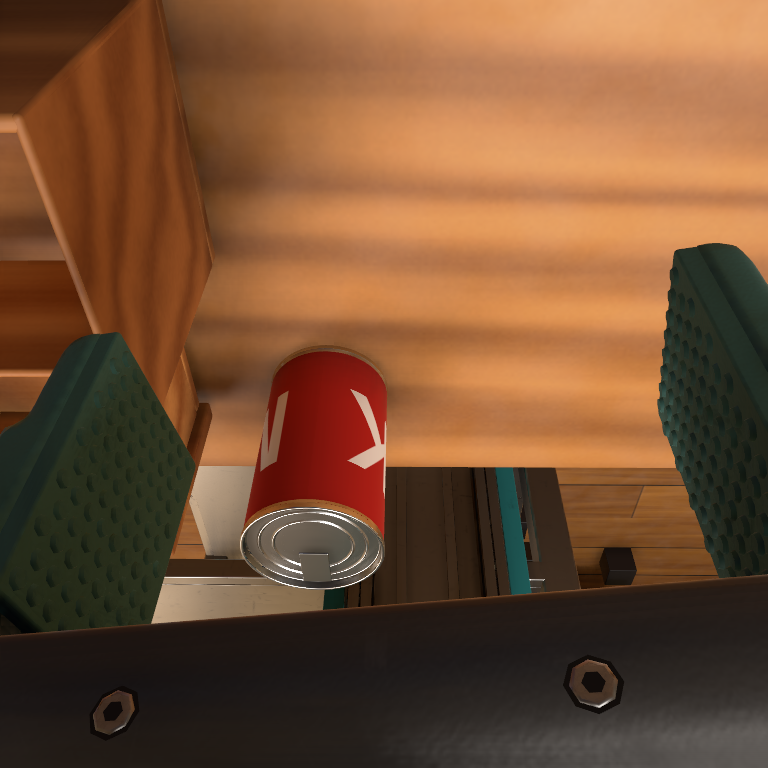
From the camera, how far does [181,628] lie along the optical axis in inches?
2.76

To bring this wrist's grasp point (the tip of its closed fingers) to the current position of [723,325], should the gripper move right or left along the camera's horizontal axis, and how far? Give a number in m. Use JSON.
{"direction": "right", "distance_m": 0.044}

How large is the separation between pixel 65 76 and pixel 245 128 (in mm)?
118

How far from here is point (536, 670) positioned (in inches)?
2.37

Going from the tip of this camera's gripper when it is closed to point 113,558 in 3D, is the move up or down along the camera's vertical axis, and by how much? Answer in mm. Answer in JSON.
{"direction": "down", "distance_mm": 31}

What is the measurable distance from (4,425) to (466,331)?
0.854 ft

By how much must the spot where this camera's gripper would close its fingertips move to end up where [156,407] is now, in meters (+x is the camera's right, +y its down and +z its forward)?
(-0.047, 0.007, 0.003)

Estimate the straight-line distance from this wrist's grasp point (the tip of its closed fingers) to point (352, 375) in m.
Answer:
0.240

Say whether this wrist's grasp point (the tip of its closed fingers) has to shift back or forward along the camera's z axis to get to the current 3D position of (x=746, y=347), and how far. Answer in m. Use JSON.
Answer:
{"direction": "back", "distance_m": 0.039}

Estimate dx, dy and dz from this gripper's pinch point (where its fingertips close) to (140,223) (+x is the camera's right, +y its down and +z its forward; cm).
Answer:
(-8.8, -5.4, 11.3)

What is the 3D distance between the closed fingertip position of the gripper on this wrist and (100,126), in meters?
0.142

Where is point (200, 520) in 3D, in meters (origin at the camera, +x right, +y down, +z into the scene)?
(-0.297, 0.221, 1.133)

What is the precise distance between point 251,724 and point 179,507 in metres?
0.084

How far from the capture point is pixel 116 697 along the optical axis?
0.066 meters

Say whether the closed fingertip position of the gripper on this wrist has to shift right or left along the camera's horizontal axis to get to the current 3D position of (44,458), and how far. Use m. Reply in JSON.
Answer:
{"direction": "left", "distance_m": 0.053}

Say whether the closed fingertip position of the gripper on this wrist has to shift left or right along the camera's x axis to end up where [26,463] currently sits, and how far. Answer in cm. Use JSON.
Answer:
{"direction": "left", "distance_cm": 5.5}

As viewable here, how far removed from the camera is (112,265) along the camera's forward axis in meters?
0.221

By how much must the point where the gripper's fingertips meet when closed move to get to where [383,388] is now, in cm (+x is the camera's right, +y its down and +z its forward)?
(-0.3, 0.5, 25.9)

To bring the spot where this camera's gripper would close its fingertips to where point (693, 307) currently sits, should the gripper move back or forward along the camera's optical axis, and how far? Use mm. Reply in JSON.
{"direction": "back", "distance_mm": 27}

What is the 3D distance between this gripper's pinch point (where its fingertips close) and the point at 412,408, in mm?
285
